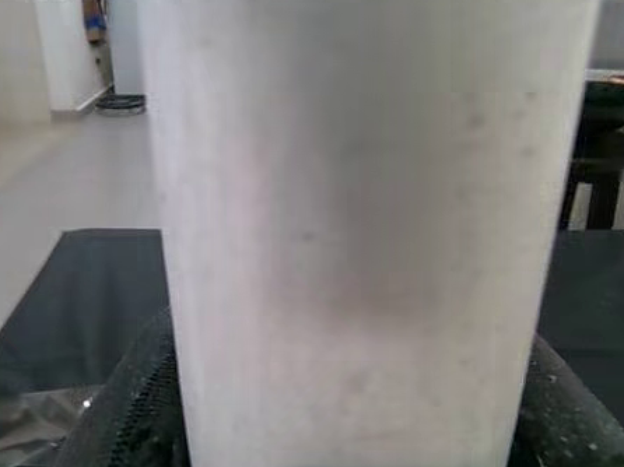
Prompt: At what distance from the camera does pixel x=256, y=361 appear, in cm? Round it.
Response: ~5 cm

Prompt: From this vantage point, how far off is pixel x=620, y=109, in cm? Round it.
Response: ~94 cm

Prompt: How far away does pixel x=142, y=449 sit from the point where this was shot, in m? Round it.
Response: ~0.06 m

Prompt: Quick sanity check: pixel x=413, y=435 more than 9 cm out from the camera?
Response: nope

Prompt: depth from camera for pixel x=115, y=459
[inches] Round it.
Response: ~2 in

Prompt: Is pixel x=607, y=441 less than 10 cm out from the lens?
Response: yep

